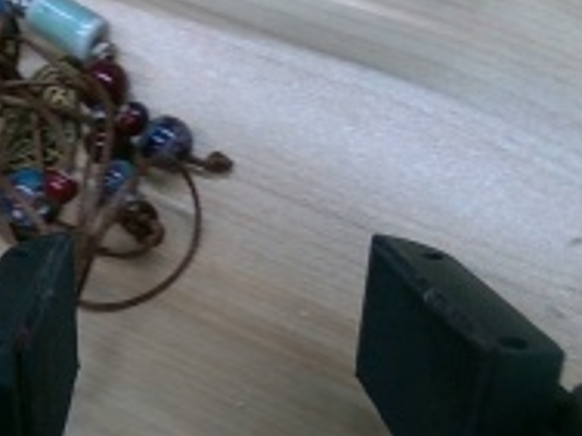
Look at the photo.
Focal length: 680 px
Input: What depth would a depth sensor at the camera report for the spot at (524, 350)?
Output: About 7 cm from the camera.
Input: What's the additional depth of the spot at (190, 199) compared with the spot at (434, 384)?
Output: Around 5 cm, I think.
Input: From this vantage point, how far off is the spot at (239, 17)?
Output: The depth is 14 cm.
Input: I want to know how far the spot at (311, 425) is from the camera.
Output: 12 cm or so.
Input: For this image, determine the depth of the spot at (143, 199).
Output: Approximately 12 cm.
